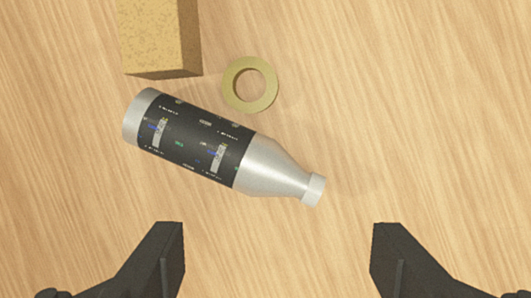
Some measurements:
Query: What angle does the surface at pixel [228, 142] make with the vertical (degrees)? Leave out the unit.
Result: 62
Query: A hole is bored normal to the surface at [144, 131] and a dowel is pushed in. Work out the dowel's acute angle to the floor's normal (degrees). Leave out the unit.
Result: 13
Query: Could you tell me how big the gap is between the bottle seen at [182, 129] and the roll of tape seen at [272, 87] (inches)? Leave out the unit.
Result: 0.4
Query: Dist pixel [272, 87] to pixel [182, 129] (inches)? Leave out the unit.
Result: 3.5
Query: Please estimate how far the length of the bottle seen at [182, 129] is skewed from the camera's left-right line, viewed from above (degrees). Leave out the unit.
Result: 23
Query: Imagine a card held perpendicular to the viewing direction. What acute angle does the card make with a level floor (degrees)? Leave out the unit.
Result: 9
